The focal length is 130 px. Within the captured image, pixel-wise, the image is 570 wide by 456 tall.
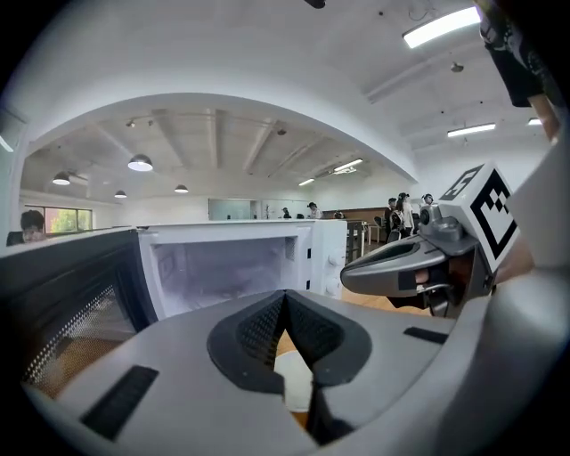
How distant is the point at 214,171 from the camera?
15.418 ft

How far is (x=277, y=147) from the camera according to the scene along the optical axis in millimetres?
3782

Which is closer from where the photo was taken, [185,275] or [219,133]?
[185,275]

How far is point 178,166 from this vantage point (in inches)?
154.59

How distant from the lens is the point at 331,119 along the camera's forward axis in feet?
4.638

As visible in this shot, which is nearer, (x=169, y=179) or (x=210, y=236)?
(x=210, y=236)

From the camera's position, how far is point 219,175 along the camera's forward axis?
15.712 ft

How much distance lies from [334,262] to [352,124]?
7.454 feet

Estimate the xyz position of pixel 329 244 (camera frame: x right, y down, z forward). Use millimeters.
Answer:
(100, 39, 291)

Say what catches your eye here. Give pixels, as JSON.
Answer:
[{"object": "dish", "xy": [293, 378]}]

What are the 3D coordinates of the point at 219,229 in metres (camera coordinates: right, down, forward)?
(-0.112, 0.004, 0.216)

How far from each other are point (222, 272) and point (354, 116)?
8.638ft

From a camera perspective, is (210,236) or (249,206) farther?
(249,206)

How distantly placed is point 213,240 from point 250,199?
530.8 cm

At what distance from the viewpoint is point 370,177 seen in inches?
172.93

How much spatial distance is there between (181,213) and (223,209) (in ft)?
5.210

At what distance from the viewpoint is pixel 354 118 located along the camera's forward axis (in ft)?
5.366

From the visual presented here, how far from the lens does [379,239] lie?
14.358 ft
